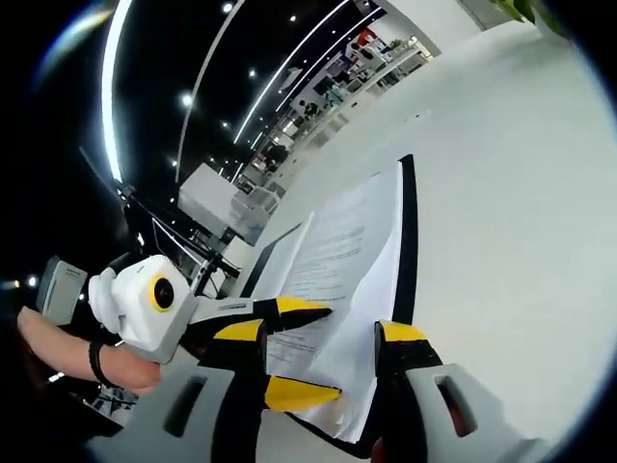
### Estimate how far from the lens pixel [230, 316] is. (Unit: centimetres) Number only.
16

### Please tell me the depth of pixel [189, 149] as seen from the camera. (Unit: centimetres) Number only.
362

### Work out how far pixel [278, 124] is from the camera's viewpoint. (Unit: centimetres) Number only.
480

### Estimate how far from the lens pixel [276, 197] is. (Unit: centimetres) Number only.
330

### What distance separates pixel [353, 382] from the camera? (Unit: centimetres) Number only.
10

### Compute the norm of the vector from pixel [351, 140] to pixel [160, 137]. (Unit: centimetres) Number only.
365

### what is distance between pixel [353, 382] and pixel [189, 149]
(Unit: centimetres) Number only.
496

